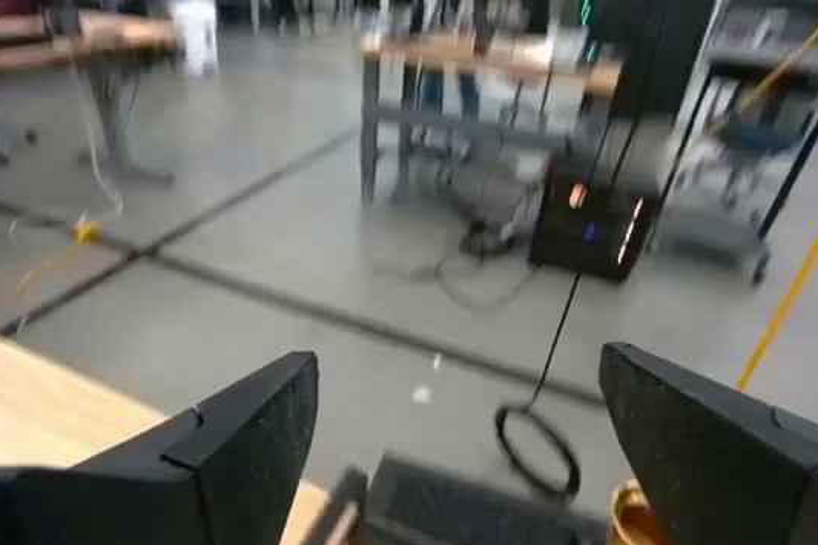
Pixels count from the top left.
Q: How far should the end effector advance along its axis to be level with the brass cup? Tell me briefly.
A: Close to 5.7 cm.
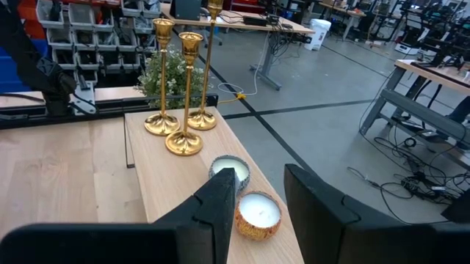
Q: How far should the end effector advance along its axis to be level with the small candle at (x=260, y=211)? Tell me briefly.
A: Close to 15.6 cm.
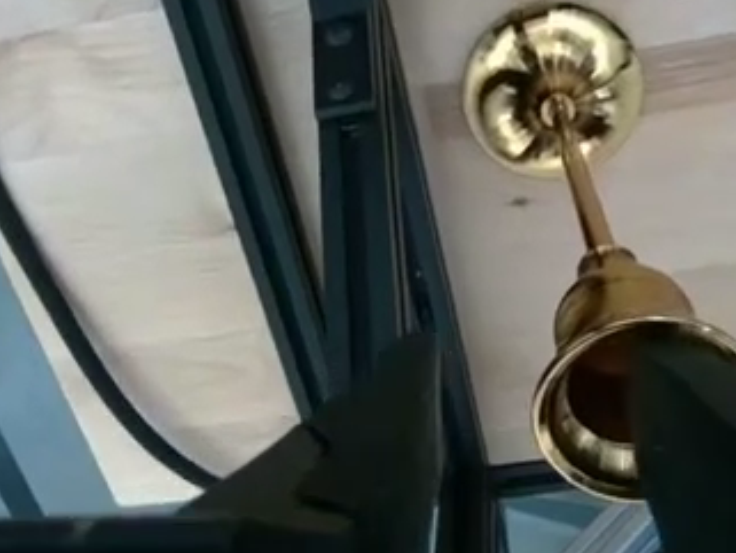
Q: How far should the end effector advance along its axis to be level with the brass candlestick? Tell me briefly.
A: Close to 18.3 cm.
